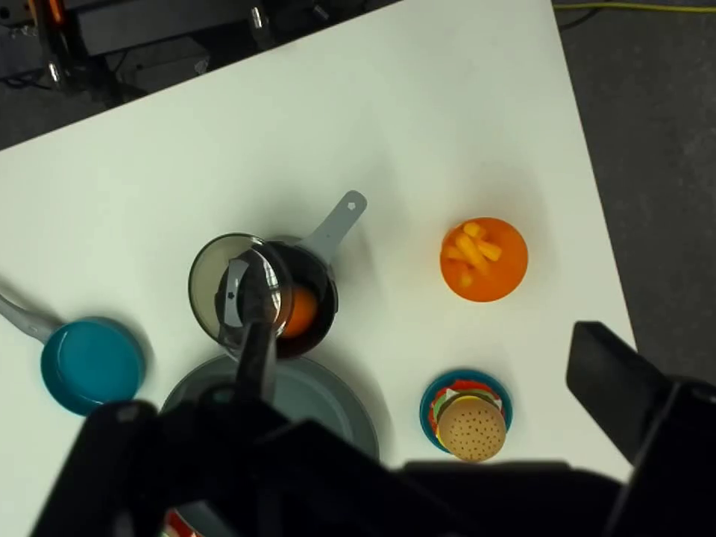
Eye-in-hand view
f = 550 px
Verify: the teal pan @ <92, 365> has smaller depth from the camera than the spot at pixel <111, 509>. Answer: No.
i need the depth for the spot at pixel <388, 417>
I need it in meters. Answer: 0.619 m, roughly.
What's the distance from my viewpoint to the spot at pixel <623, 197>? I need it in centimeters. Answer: Roughly 134.6 cm from the viewpoint.
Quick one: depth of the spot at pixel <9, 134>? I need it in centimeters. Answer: Around 139.0 cm.
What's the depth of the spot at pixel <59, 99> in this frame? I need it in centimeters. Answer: Around 137.3 cm.
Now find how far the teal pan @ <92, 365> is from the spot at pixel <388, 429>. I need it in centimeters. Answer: About 34.5 cm, straight-line.
